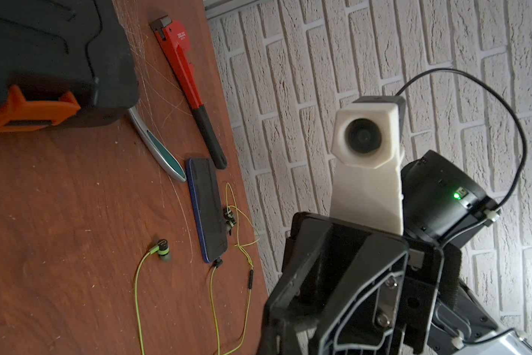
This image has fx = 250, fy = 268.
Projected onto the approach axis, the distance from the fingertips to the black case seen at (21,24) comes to 7 centimetres.
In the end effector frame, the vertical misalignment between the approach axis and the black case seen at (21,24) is 10 centimetres up.
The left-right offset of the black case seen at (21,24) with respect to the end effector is 12 centimetres left.
